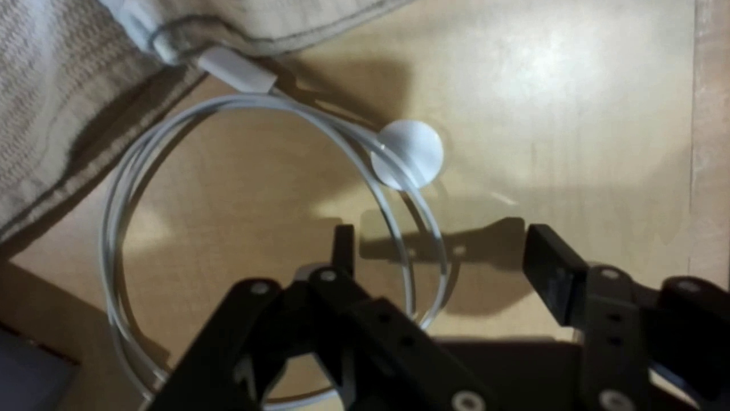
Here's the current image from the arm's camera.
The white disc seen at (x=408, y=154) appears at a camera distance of 16.4 centimeters.
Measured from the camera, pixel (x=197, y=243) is 17.8 centimeters away.
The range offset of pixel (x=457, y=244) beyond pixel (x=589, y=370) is 10.2 centimeters.
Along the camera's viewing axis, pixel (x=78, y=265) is 17.9 centimeters out.
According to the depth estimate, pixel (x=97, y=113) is 14.3 centimeters from the camera.
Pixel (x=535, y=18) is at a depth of 15.5 centimeters.
